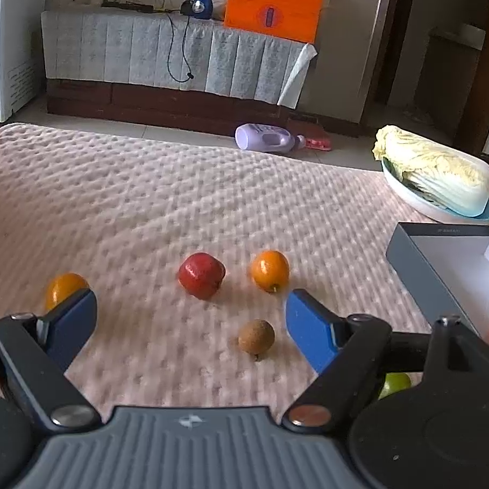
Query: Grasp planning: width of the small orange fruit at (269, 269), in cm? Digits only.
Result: 3.2
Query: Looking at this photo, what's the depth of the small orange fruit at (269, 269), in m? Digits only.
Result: 0.319
